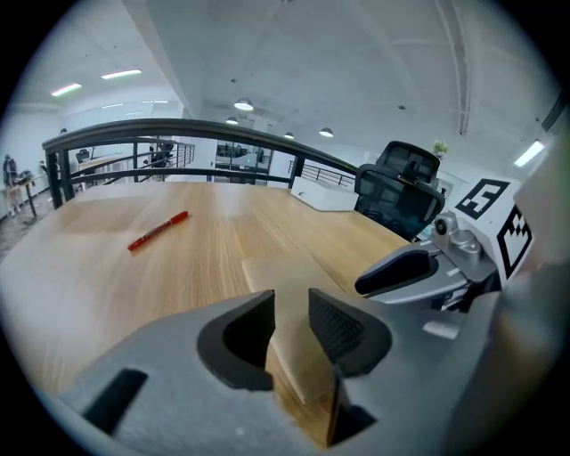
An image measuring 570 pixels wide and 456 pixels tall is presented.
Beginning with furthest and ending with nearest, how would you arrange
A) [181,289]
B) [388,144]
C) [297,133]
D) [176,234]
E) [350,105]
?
1. [297,133]
2. [350,105]
3. [388,144]
4. [176,234]
5. [181,289]

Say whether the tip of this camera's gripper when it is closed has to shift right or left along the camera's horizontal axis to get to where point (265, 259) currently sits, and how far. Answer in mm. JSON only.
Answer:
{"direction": "left", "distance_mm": 45}

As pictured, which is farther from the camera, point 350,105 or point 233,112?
point 233,112

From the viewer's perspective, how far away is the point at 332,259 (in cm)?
24.0

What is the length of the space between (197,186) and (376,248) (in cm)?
62.2

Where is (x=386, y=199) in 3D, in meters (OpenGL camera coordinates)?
(0.549, 0.143, -0.667)

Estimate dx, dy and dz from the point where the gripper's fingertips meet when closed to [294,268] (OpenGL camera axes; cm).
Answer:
(-0.1, -1.2, -8.6)

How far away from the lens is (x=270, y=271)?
18.2 cm

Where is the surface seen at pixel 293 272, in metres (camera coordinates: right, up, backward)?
(0.005, -0.069, -0.187)

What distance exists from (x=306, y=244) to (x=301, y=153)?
71.1 centimetres

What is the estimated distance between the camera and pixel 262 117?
195.37 inches

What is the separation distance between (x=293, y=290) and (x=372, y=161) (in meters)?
5.95

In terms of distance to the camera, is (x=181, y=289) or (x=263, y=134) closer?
(x=181, y=289)

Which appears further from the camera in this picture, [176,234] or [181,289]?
[176,234]

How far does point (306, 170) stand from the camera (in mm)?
6504

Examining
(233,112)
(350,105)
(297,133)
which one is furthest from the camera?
(297,133)

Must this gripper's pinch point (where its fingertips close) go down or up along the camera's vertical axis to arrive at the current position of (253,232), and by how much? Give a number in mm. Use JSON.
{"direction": "up", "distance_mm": 39}

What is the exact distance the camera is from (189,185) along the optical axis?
426 mm

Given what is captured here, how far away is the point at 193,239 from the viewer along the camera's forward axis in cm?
19.8

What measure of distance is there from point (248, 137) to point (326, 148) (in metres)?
6.03

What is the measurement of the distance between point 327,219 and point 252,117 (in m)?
6.87

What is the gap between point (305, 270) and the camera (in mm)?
197

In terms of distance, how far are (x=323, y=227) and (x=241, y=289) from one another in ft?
0.90

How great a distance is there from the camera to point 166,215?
0.23 metres

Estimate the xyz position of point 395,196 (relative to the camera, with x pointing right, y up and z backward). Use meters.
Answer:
(0.581, 0.157, -0.618)

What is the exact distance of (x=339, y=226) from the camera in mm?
400

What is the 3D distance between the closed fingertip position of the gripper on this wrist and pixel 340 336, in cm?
5.5
